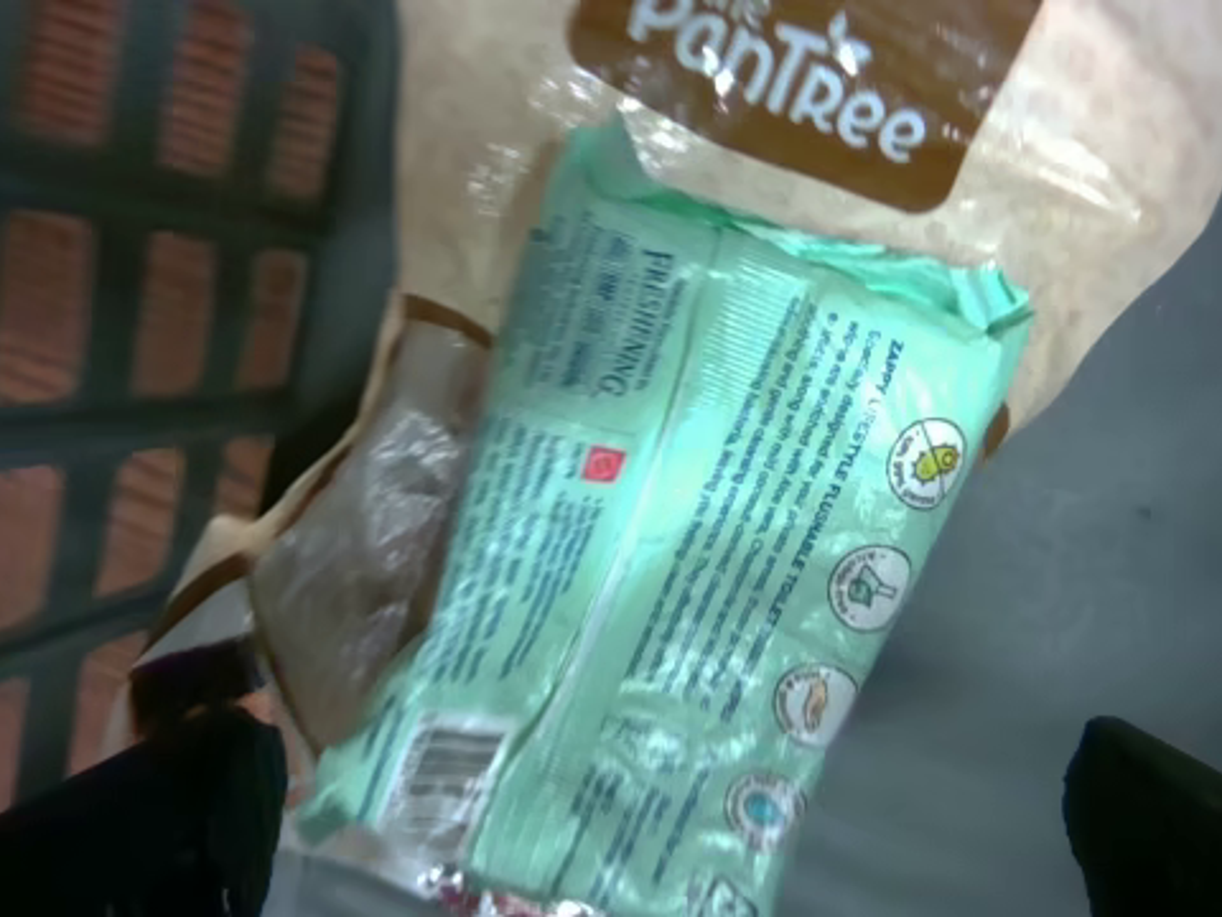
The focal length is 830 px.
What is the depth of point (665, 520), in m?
0.115
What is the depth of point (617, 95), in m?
0.133
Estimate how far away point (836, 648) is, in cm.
11.6
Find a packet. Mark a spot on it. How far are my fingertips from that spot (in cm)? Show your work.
Where the fingertips would meet: at (655, 753), depth ≈ 9.5 cm
Packet: at (754, 368), depth ≈ 10.9 cm
Forward = object depth − fingertip depth = 10.9 − 9.5 = 1.4 cm
Right of the fingertips ≈ 1.3 cm
Down from the fingertips ≈ -4.6 cm
Distance = √(forward² + right² + down²) = √(1.4² + 1.3² + (-4.6)²) = 5.0 cm
